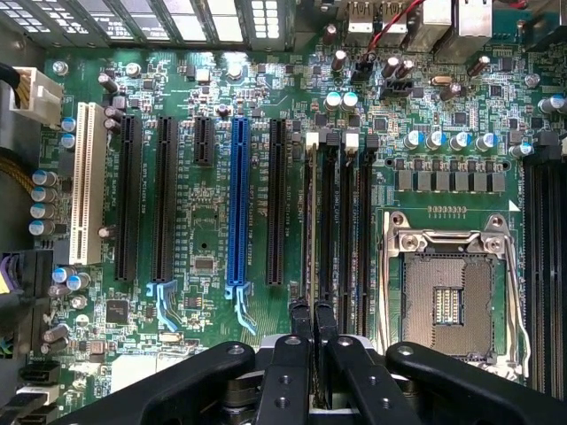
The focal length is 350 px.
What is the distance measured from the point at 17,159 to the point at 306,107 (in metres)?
0.157

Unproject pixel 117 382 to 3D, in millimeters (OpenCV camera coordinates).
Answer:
(-86, 87, 180)

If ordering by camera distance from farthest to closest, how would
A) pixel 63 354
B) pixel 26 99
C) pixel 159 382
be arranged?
1. pixel 63 354
2. pixel 26 99
3. pixel 159 382

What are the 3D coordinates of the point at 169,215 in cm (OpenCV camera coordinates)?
(-6.2, 0.0, 18.9)

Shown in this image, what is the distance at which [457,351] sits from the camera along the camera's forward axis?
0.615 ft

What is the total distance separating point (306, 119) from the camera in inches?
7.75

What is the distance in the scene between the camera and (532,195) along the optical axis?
189 mm

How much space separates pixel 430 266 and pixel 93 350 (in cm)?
19.0

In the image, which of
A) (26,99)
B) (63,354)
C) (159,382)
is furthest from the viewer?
(63,354)

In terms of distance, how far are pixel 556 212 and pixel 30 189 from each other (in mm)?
291

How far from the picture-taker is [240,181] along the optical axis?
186 mm

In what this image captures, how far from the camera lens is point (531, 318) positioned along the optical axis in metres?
0.189

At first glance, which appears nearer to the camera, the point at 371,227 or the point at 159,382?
the point at 159,382

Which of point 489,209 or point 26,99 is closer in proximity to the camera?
point 26,99

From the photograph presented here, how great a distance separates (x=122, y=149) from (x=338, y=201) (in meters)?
0.120

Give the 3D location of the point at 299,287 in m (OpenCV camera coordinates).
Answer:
(0.009, 0.039, 0.192)

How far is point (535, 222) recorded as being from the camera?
0.191m

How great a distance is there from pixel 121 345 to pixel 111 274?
0.040m

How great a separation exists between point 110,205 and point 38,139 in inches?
2.27

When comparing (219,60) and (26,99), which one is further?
(219,60)

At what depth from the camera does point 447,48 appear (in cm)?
18.4

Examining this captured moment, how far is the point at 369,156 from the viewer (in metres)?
0.182

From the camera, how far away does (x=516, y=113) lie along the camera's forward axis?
0.197 meters
